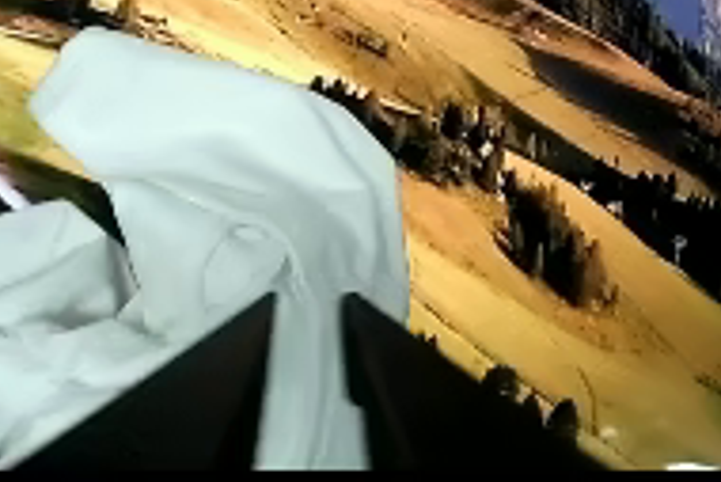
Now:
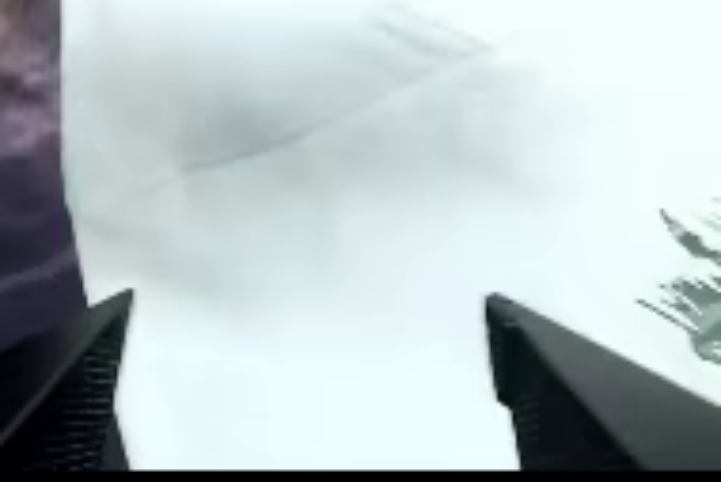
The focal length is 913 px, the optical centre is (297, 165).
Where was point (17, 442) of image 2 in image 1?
on the gripper
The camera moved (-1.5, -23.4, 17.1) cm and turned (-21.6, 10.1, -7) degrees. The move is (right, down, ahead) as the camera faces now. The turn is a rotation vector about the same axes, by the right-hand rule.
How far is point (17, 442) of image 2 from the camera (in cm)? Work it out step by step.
Match in image 1: it moves with the camera, so can't triangulate
Estimated depth: about 11.7 cm
